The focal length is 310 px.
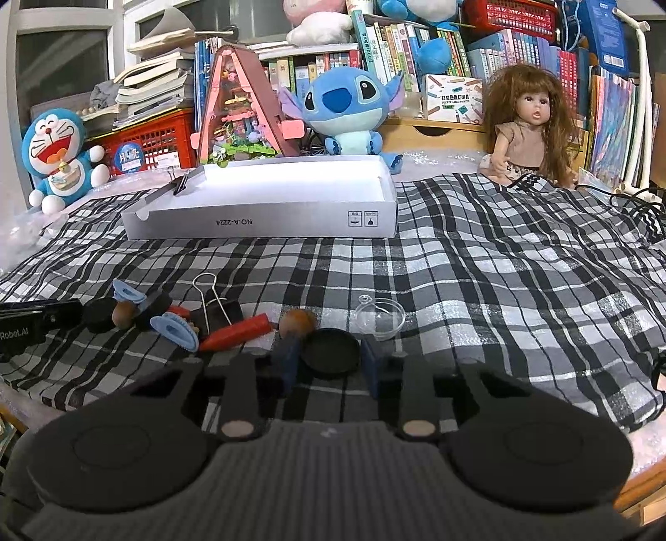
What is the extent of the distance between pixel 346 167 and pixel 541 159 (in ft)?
1.154

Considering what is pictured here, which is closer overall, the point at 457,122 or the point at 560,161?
the point at 560,161

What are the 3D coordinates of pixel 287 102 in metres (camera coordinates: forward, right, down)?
(0.520, -0.077, -0.303)

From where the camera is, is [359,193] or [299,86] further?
[299,86]

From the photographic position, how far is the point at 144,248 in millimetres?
294

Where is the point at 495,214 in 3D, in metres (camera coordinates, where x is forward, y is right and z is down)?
(0.325, 0.195, -0.060)

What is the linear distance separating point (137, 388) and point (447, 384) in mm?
84

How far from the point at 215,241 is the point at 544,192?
467mm

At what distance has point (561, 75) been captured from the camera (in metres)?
0.443

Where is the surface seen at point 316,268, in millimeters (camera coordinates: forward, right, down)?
(243, -10, 3)

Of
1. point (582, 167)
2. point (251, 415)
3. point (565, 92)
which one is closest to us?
point (251, 415)

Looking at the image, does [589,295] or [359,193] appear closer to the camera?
[589,295]

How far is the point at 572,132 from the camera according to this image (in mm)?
381

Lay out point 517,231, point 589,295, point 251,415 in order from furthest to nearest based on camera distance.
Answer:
point 517,231 → point 589,295 → point 251,415

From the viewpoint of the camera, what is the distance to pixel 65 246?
0.314m

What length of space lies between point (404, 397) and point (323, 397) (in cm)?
8.6

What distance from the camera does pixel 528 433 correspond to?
46 mm

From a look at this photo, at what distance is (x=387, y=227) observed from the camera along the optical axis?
0.898 feet

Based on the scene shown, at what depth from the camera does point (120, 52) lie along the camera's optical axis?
25.34 inches

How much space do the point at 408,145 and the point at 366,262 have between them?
399 mm

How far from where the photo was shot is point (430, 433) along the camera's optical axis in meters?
0.054

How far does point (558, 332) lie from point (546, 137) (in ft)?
1.426

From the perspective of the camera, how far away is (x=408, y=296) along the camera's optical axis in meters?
0.210
